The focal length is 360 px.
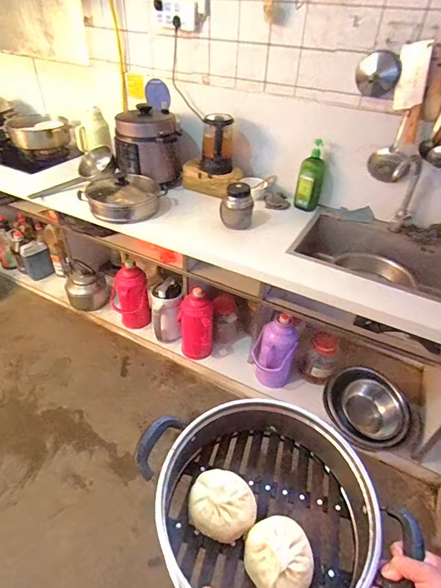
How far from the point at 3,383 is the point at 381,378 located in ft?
5.395

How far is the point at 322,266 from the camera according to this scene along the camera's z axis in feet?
3.989

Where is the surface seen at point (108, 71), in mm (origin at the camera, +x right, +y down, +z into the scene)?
(-484, -964, 1543)

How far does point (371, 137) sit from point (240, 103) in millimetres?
507

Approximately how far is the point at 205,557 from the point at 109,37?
1.757m

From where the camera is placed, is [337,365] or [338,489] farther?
[337,365]

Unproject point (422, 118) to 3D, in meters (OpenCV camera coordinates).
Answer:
(0.625, -0.541, 1.098)

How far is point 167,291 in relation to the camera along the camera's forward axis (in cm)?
161.6

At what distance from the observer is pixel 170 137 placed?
1.420 m

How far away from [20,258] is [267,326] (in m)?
1.458

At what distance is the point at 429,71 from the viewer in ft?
3.356

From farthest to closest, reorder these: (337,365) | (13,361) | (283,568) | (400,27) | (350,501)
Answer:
(13,361), (337,365), (400,27), (350,501), (283,568)

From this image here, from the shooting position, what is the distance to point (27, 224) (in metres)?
2.105

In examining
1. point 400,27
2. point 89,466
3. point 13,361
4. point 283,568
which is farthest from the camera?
point 13,361

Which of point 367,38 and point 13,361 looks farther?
point 13,361

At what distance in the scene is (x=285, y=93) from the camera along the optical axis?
127.4 cm

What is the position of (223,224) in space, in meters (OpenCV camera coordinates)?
(0.011, -0.262, 1.333)

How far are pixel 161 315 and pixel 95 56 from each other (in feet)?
3.826

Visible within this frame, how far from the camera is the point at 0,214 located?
6.731ft

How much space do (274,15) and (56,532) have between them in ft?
6.090

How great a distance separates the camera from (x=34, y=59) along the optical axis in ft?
5.502

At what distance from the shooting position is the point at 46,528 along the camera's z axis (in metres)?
1.211

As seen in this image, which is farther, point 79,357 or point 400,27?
point 79,357
